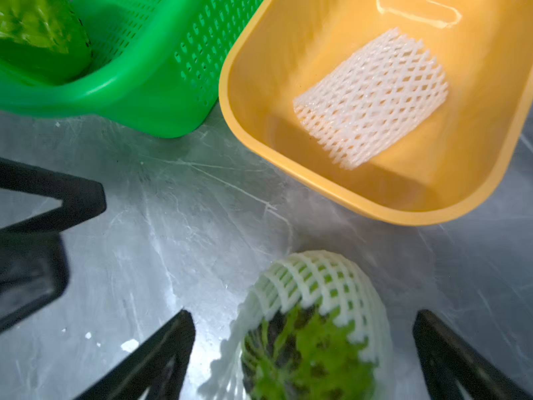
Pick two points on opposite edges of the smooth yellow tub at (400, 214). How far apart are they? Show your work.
Actual size: about 16.0 cm
Opposite edges: (222, 113), (528, 113)
Size in pixels = 528 - 222 = 306 px
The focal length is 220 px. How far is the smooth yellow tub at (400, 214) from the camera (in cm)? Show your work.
Distance = focal length * actual size / size in pixels = 220 * 16.0 / 306 = 11.5 cm
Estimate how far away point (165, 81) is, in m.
0.14
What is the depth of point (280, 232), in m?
0.17
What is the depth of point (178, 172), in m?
0.20
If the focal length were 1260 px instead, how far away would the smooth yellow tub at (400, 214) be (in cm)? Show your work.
Distance = focal length * actual size / size in pixels = 1260 * 16.0 / 306 = 65.9 cm
